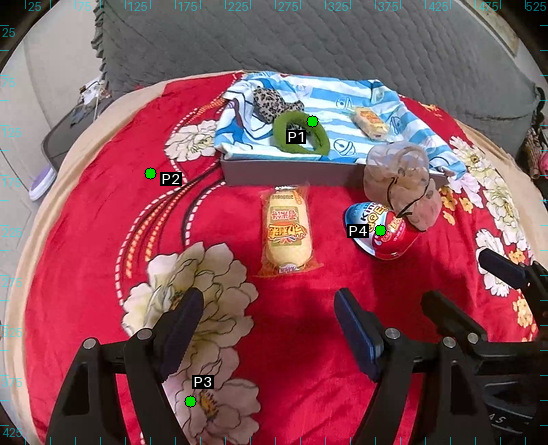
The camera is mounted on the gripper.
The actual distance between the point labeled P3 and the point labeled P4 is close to 22.1 cm.
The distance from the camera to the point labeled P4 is 17.7 cm.
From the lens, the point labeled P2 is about 23.1 cm away.
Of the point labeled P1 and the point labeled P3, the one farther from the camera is the point labeled P1.
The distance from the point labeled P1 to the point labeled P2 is 22.4 cm.
